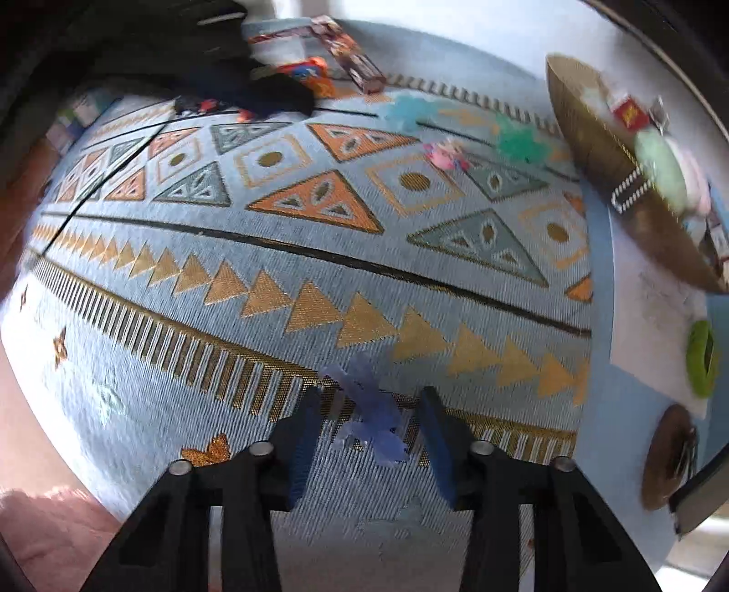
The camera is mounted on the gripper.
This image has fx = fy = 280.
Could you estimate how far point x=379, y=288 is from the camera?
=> About 135 millimeters.
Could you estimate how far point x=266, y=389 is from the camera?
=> About 123 millimeters.
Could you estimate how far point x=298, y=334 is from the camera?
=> About 130 millimeters.
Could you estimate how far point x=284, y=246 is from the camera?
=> About 143 millimeters.
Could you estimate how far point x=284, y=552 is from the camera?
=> About 101 millimeters.
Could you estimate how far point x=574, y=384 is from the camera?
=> About 118 millimeters.
